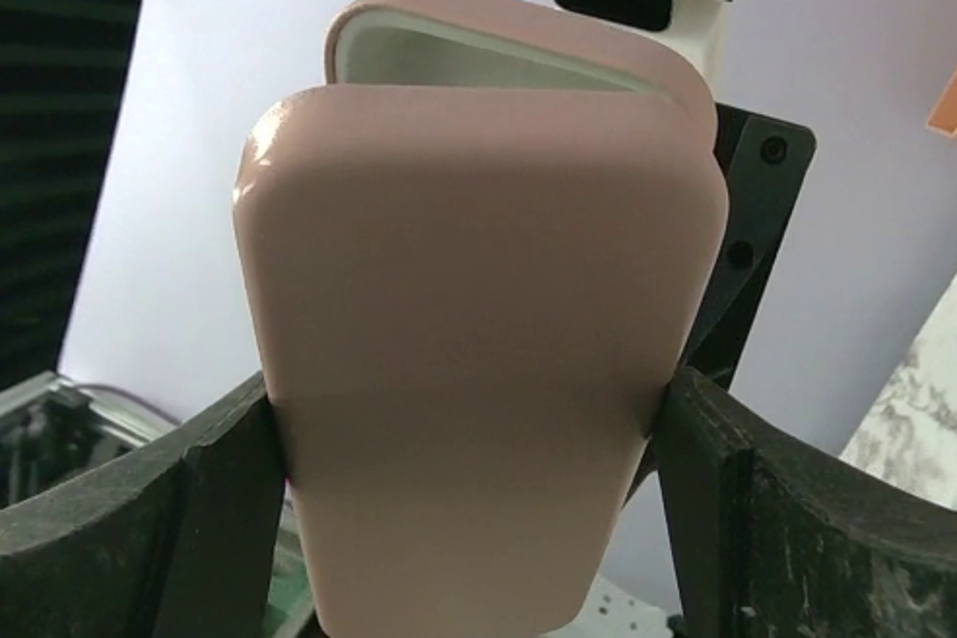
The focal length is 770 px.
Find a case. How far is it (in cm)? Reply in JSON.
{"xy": [480, 222], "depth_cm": 10.5}
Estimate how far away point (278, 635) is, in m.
2.531
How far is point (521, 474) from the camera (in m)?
0.144
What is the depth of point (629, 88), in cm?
11.8
